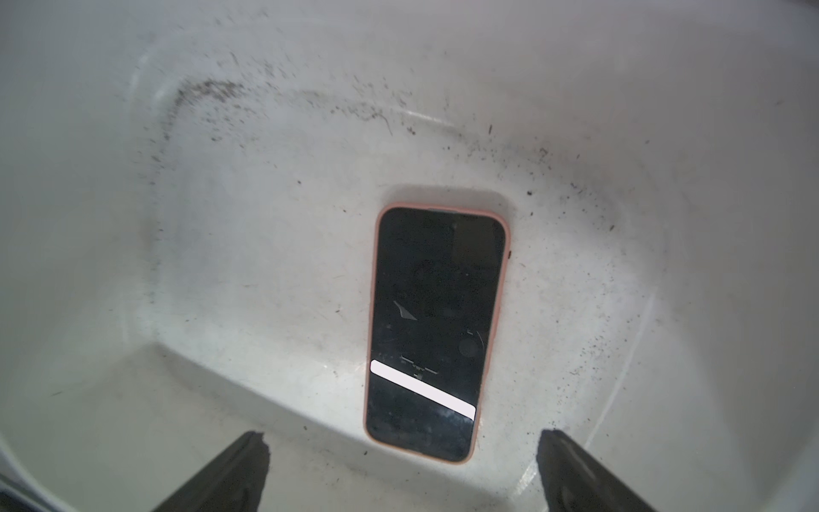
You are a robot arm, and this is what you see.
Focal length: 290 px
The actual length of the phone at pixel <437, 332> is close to 16 centimeters.
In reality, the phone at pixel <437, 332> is 7 centimeters wide.
